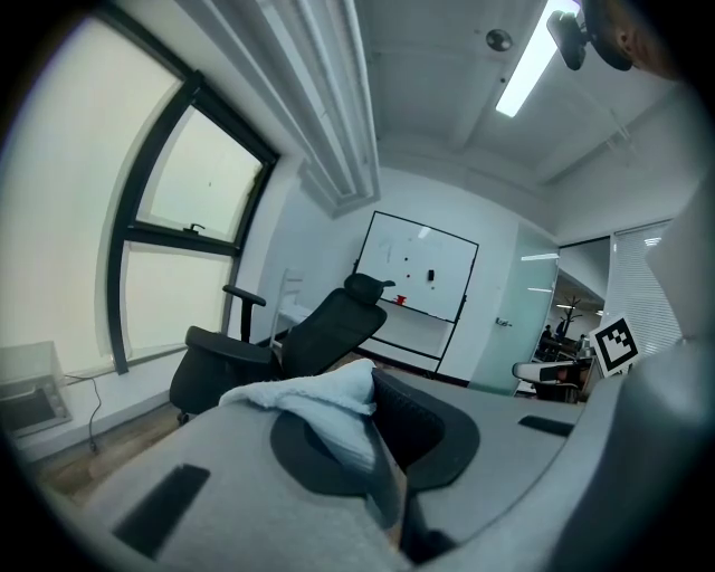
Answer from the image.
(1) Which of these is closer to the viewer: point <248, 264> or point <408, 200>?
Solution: point <248, 264>
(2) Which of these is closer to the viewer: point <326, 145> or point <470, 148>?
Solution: point <326, 145>
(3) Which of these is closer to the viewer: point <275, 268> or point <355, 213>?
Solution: point <275, 268>
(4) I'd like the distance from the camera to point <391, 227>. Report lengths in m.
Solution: 1.71
